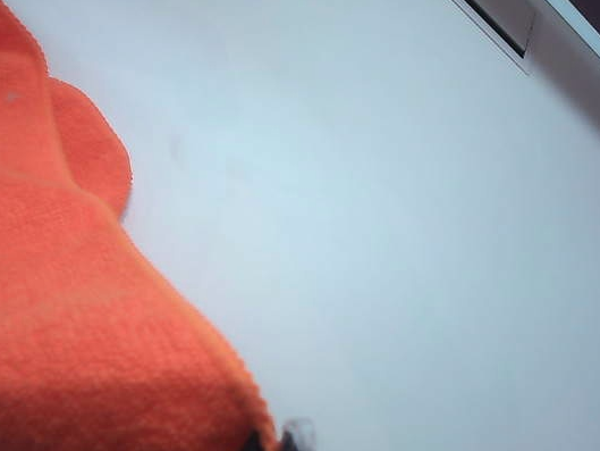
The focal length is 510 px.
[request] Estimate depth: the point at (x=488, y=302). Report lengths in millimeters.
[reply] Approximately 385 millimeters.
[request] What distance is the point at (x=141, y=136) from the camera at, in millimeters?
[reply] Roughly 288 millimeters from the viewpoint.
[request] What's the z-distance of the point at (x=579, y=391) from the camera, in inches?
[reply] I'd estimate 15.9 inches.
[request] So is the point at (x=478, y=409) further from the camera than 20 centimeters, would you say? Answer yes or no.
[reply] Yes
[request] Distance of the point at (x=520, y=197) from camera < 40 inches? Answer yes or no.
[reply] Yes
